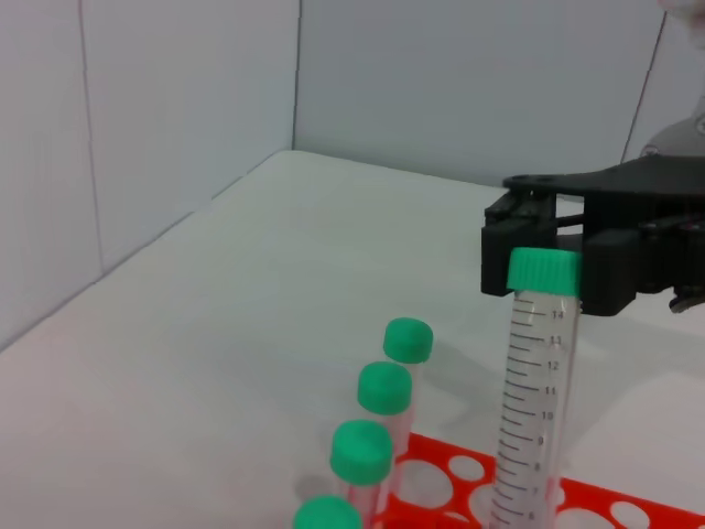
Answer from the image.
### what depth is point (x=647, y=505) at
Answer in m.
Approx. 0.299 metres.

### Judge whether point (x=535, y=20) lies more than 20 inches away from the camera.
Yep.

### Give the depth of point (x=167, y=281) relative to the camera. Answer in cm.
Approx. 51.8 centimetres.

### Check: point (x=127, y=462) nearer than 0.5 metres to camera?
Yep.

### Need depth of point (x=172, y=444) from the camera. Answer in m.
Approx. 0.372 metres.

